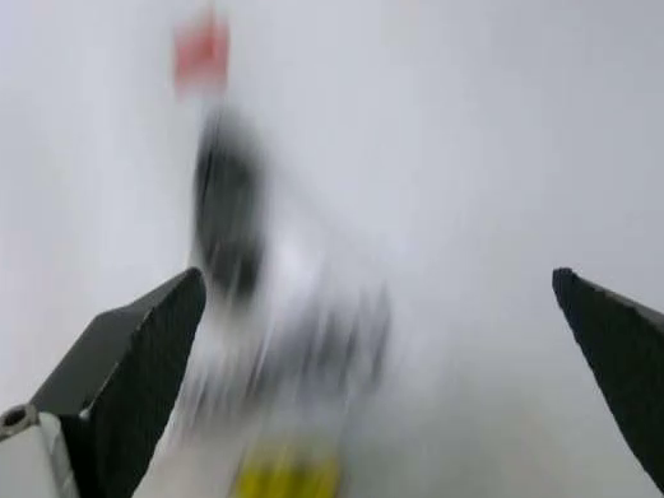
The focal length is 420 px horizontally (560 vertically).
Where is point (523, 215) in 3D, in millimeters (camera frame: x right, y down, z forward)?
(158, -20, 341)

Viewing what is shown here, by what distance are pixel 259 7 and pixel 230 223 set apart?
0.482ft

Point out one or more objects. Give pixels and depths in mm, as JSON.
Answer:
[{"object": "blurred garbage bag", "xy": [293, 385], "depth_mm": 350}]

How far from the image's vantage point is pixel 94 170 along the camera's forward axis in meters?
0.438

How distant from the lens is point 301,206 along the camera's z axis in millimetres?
385

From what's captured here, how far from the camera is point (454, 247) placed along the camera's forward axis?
14.05 inches

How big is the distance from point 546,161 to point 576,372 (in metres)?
0.137

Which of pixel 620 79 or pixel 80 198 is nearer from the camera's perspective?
pixel 620 79

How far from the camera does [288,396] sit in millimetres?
352

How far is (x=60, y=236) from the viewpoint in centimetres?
46.0

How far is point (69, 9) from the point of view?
0.421 m

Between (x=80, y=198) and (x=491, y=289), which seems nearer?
(x=491, y=289)

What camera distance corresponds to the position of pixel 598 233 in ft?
1.078

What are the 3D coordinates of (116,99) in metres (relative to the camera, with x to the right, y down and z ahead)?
(-0.217, -0.113, 0.421)

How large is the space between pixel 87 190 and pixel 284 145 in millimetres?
228

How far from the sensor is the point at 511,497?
368 mm

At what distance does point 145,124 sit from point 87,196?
97 millimetres

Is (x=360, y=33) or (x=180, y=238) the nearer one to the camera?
(x=360, y=33)
